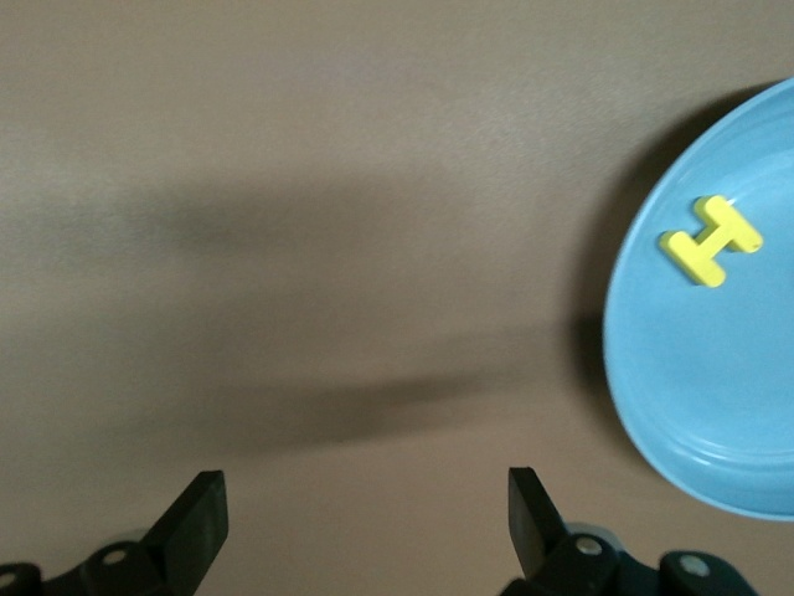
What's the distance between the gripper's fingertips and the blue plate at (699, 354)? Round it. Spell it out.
sixteen centimetres

